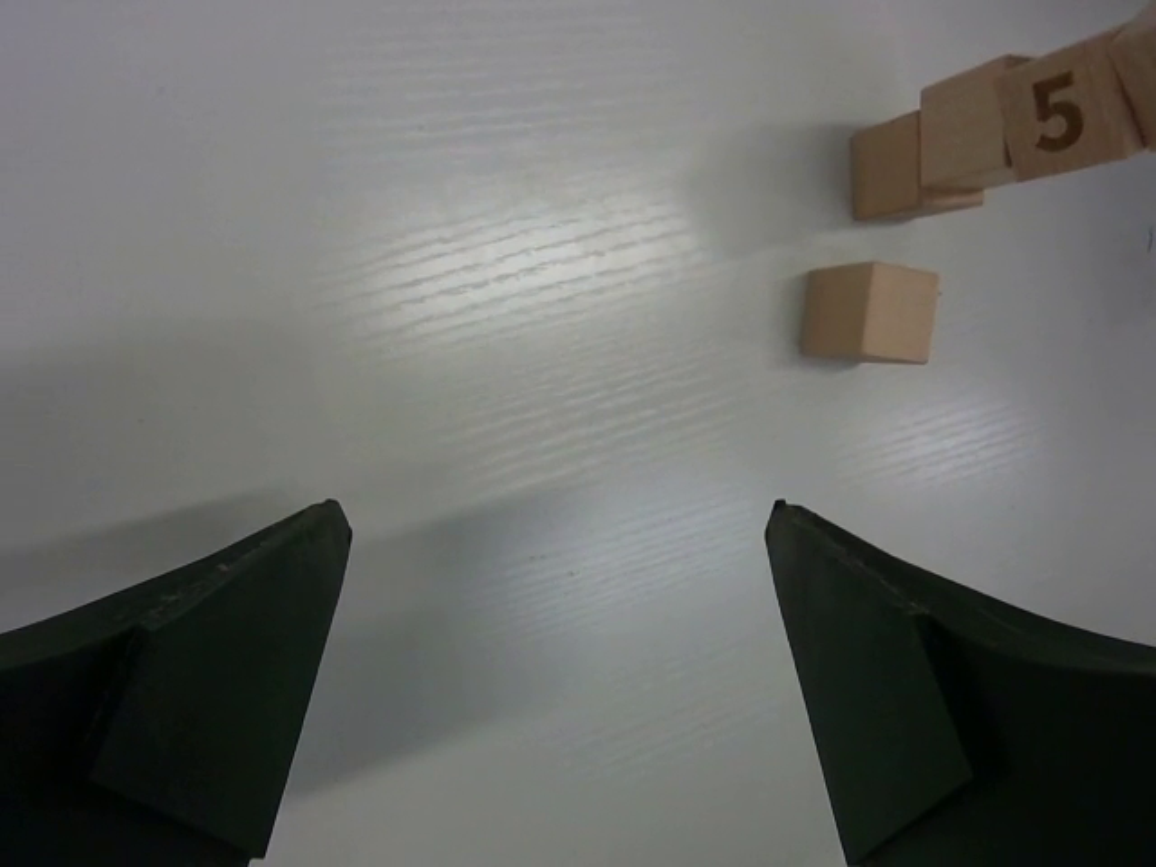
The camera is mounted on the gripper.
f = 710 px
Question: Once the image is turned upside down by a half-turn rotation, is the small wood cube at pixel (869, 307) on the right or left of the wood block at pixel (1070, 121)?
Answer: right

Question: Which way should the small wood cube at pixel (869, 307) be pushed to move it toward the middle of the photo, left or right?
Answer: left

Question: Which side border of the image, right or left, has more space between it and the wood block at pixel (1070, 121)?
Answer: left

